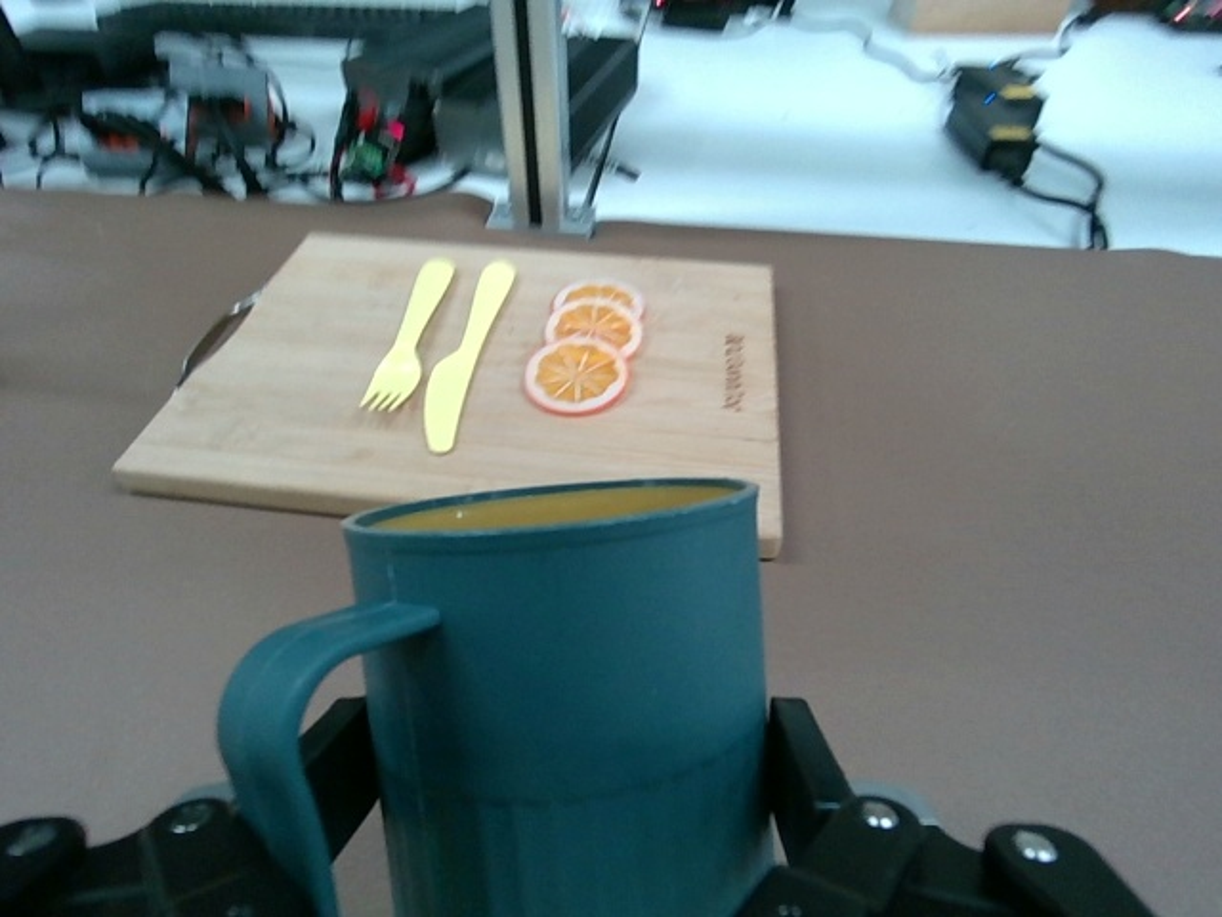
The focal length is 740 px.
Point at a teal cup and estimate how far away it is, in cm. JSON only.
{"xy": [558, 640], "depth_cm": 10.7}
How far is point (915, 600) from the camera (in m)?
0.327
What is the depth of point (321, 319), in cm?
45.2
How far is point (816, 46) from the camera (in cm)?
92.5
